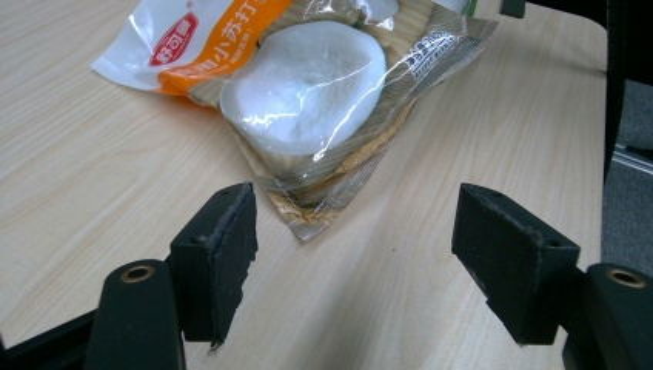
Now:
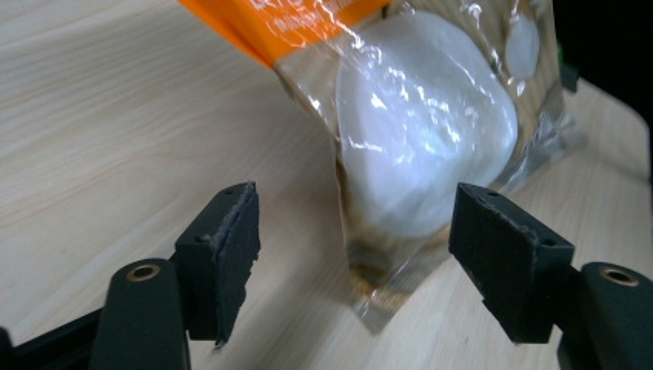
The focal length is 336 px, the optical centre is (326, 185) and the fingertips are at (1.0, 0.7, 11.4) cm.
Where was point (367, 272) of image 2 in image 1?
[293, 196]
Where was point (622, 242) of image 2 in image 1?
[567, 143]
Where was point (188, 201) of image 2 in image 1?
[146, 181]
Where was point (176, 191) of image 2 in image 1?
[135, 177]
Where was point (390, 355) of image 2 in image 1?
[323, 267]
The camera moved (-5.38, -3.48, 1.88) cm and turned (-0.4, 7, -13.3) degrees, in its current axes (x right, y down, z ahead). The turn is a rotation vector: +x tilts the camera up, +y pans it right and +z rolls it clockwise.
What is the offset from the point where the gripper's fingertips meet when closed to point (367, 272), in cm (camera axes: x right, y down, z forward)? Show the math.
Same point in image 1: (293, 196)
Lens distortion: small
Corrected for the turn = (293, 196) rotated by (0.4, -7, 13.3) degrees = (250, 181)
Parallax in x = 250 − 367 = -117 px
Pixels from centre = 250 − 326 = -76 px
Depth = (focal length × move right − pixels from centre × move ahead) / parallax = (336 × (-5.38) − (-76) × 1.88) / (-117) = (-1807.68 − (-142.88)) / (-117) = -1664.8 / (-117) = 14.2 cm
Right of the camera = (x − centre x) × depth / focal length = (367 − 326) × 14.2 / 336 = 1.7 cm
Down from the camera = (y − centre y) × depth / focal length = (272 − 185) × 14.2 / 336 = 3.7 cm
Offset = (right, down, depth) − fingertips = (1.7, 3.7, 14.2) − (1.0, 0.7, 11.4) = (0.7, 3.0, 2.8) cm
Between the fingers? no
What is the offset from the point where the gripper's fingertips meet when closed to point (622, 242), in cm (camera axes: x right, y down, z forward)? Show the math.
Same point in image 1: (567, 143)
Lens distortion: small
Corrected for the turn = (567, 143) rotated by (0.4, -7, 13.3) degrees = (513, 192)
Parallax in x = 513 − 622 = -109 px
Pixels from centre = 513 − 326 = 187 px
Depth = (focal length × move right − pixels from centre × move ahead) / parallax = (336 × (-5.38) − 187 × 1.88) / (-109) = (-1807.68 − 351.56) / (-109) = -2159.24 / (-109) = 19.8 cm
Right of the camera ≈ 17.7 cm
Down from the camera ≈ 3.4 cm
Offset = (right, down, depth) − fingertips = (17.7, 3.4, 19.8) − (1.0, 0.7, 11.4) = (16.7, 2.7, 8.4) cm
Between the fingers? no
